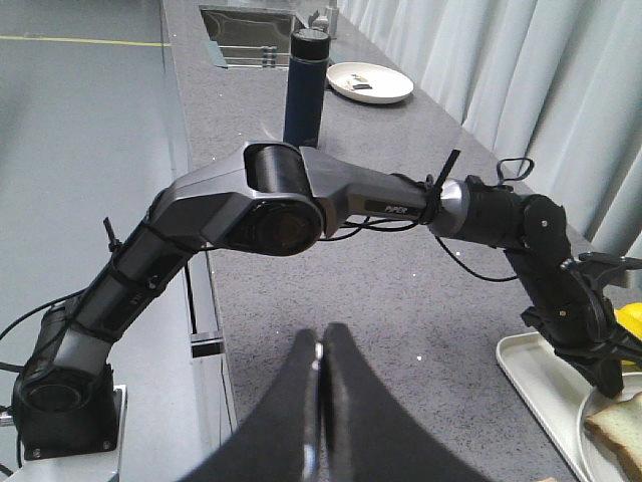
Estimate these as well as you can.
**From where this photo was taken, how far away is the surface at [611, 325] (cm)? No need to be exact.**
48 centimeters

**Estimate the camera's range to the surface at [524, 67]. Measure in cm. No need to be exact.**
96 centimeters

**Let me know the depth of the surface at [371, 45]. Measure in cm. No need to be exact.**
162 centimeters

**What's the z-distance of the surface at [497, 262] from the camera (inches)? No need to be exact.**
30 inches

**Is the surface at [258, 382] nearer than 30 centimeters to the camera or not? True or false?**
false

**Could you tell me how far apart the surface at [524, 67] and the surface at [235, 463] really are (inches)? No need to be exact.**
41 inches

